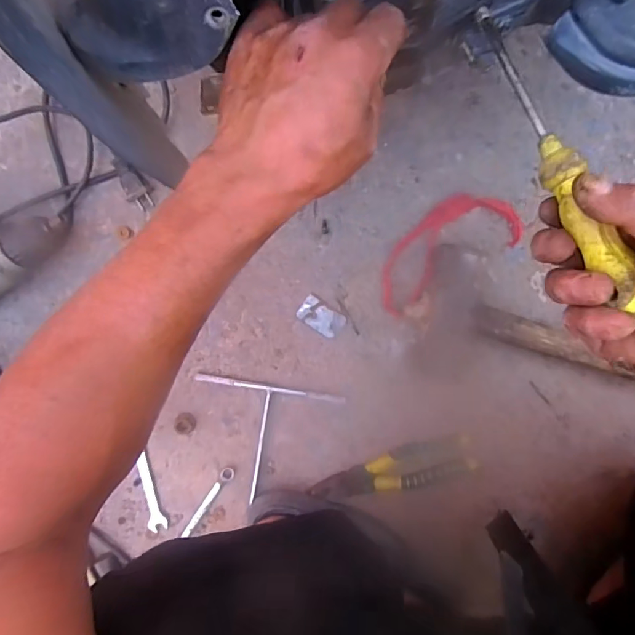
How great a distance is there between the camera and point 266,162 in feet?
0.807

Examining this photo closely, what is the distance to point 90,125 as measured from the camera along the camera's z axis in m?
0.246

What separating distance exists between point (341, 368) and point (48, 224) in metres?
0.353

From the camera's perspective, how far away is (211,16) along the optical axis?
0.249m

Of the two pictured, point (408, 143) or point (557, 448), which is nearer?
point (408, 143)

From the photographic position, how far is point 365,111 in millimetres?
254

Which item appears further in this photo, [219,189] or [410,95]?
[410,95]

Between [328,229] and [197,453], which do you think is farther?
[197,453]

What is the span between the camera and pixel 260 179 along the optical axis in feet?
0.809

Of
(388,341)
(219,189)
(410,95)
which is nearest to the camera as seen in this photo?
(219,189)

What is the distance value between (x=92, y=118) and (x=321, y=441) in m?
0.431

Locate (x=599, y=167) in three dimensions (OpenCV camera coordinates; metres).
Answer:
(0.313, -0.166, 0.514)

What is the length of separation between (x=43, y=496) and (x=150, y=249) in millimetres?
132

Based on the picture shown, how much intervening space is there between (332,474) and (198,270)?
41.1 centimetres

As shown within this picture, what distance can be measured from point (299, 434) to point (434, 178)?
339 mm

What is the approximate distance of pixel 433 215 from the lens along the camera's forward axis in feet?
1.704

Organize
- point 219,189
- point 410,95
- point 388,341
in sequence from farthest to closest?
point 388,341 → point 410,95 → point 219,189

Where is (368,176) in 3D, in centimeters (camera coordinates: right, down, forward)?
(5.7, -15.8, 51.9)

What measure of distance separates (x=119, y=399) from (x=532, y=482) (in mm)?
525

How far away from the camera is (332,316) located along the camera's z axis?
54.5 centimetres

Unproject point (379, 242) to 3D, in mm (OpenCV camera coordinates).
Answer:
(71, -86, 529)

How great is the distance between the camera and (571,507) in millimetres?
591

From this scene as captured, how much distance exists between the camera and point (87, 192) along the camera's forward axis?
0.527m
